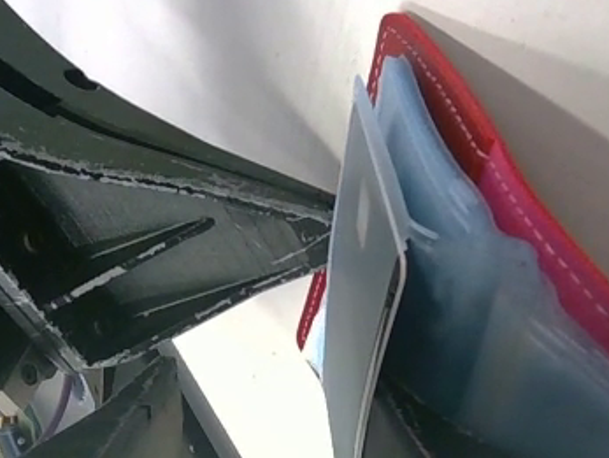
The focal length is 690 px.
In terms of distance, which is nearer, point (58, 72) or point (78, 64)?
point (58, 72)

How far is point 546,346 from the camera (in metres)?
0.106

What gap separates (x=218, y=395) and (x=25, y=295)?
13.0cm

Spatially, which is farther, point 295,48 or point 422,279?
point 295,48

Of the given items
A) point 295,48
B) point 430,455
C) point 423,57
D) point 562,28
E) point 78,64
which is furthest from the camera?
point 78,64

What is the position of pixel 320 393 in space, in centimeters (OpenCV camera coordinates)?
(0.5, 5.1, 20.8)

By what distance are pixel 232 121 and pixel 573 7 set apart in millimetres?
131

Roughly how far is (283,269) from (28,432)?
596mm

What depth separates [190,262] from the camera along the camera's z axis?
6.96 inches

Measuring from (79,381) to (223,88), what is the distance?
329 millimetres

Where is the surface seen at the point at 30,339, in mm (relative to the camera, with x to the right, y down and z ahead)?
(-75, 30, 181)

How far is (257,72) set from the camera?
0.214 m

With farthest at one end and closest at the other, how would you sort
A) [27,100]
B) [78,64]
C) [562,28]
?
[78,64] > [27,100] > [562,28]

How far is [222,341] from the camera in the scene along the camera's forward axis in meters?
0.269

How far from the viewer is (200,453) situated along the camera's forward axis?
308mm

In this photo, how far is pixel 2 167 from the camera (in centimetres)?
16.6

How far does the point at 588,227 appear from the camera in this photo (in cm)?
12.2

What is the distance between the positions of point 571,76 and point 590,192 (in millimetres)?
20

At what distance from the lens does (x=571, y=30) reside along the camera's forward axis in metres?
0.121

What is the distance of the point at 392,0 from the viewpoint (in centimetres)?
15.8

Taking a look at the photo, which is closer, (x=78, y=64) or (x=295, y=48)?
(x=295, y=48)

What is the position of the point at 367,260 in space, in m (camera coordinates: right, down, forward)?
(0.012, 0.006, 0.132)
